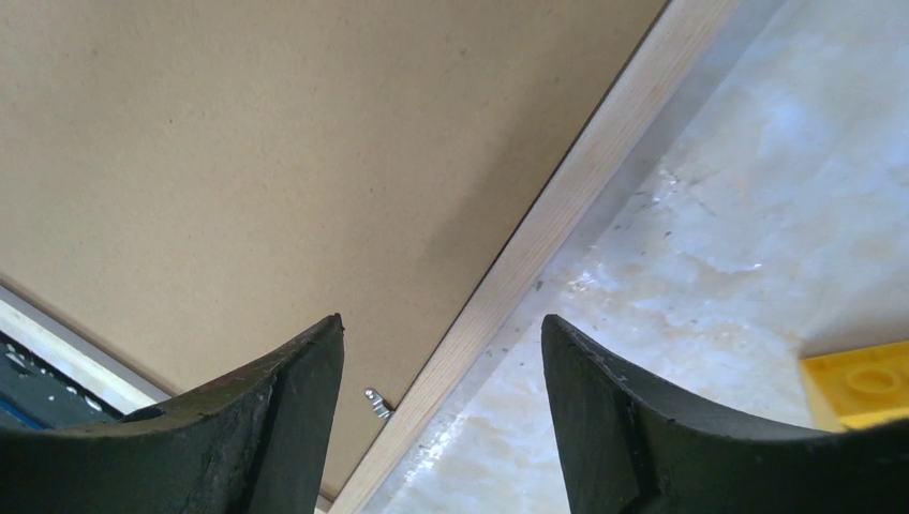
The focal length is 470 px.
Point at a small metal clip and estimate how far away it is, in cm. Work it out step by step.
Position in the image: (380, 407)
Opposite edges: (367, 389), (387, 417)
Size in pixels = √((387 - 367)² + (417 - 389)²) = 34 px
True size ≈ 1.7 cm
Distance from the camera = focal length · true size / size in pixels = 470 · 1.7 / 34 = 23.5 cm
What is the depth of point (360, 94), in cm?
17.1
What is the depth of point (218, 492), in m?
0.07
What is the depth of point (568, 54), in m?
0.15
